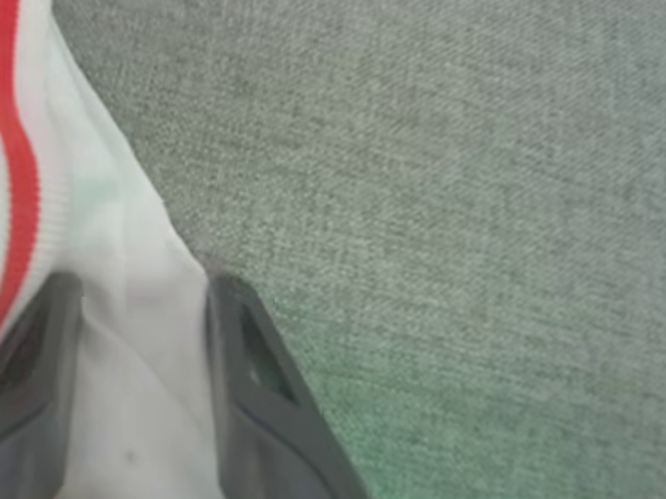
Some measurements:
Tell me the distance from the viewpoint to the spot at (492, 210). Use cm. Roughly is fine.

14 cm

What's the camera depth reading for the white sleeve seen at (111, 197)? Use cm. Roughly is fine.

10 cm

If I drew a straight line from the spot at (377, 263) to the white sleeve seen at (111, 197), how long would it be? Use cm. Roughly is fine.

5 cm

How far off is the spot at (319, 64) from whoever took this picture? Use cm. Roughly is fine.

13 cm

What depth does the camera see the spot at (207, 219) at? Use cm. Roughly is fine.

11 cm

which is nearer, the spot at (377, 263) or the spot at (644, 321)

The spot at (377, 263)

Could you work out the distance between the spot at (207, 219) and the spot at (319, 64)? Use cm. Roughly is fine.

4 cm

